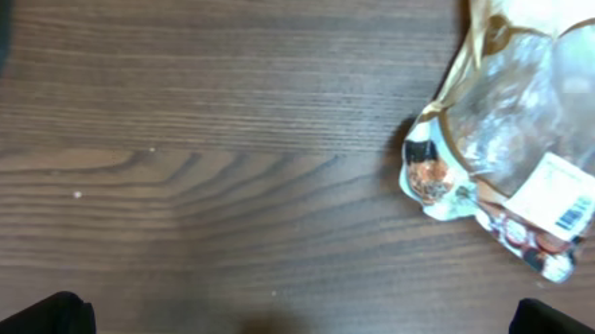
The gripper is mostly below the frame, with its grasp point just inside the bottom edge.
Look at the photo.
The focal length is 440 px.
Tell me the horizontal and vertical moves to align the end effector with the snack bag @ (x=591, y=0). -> Needs 0.172 m to the right and 0.047 m up to point at the snack bag @ (x=591, y=0).
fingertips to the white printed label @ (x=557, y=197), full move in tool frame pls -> The hand-frame displacement from the fingertips to the white printed label @ (x=557, y=197) is 0.148 m to the right, 0.053 m down and 0.142 m forward.
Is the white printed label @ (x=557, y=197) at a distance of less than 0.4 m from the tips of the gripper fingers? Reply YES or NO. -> YES.
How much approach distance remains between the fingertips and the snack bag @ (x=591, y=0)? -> Around 0.198 m to go.
